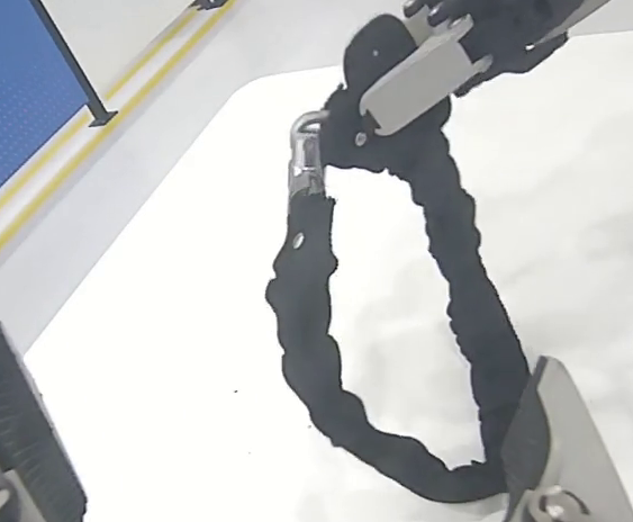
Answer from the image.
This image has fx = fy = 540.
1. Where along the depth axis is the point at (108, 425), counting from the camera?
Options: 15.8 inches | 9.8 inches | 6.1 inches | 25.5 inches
15.8 inches
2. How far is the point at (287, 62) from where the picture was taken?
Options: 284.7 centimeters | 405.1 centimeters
284.7 centimeters
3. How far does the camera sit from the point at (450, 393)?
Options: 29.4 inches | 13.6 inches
13.6 inches
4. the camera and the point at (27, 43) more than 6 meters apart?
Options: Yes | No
No
